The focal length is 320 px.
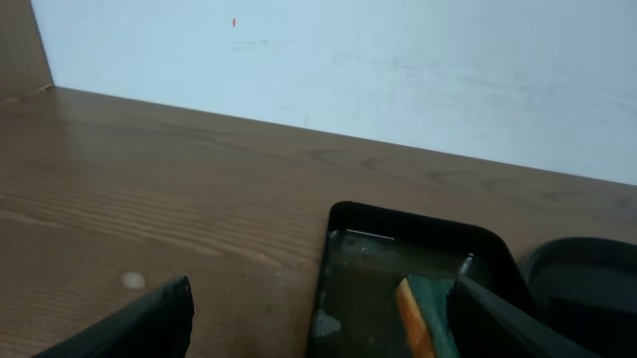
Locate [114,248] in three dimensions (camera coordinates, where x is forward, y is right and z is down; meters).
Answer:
(0.303, -0.195, 0.065)

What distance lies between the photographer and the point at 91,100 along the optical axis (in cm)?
57.6

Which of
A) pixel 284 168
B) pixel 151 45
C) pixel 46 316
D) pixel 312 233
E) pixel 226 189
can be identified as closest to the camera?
pixel 46 316

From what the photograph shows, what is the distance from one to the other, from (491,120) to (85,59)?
2.424ft

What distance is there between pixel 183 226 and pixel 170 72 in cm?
36.1

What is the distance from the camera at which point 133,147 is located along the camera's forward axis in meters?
0.46

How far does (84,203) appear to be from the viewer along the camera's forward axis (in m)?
0.35

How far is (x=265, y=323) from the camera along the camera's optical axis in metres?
0.26

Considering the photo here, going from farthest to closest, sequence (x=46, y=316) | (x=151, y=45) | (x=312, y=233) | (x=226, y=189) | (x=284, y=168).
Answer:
(x=151, y=45) → (x=284, y=168) → (x=226, y=189) → (x=312, y=233) → (x=46, y=316)

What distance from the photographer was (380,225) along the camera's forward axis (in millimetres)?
359

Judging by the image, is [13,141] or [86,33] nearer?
[13,141]

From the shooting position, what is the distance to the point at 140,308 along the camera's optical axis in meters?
0.07

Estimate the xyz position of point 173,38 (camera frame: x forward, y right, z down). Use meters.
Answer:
(0.547, -0.252, -0.241)

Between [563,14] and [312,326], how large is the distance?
56.3 cm

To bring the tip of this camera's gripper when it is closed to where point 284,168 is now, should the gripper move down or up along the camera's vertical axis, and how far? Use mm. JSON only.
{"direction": "up", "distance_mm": 50}

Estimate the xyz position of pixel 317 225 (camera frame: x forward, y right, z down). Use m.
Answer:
(0.376, -0.005, 0.053)

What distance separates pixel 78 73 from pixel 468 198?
28.30 inches

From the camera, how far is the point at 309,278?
30.7 cm

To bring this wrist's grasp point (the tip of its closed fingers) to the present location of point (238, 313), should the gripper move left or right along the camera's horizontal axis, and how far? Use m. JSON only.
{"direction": "left", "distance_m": 0.067}

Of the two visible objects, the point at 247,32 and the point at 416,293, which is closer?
the point at 416,293

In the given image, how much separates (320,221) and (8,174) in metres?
0.37

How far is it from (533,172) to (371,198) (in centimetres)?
36.4

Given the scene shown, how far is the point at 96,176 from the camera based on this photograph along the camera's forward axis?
392mm

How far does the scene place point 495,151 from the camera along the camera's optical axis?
598 millimetres

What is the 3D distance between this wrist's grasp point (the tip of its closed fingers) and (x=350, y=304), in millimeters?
206

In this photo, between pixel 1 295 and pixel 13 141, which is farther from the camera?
pixel 13 141

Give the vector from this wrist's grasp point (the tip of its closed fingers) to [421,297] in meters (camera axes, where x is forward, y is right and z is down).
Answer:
(0.176, 0.085, 0.066)
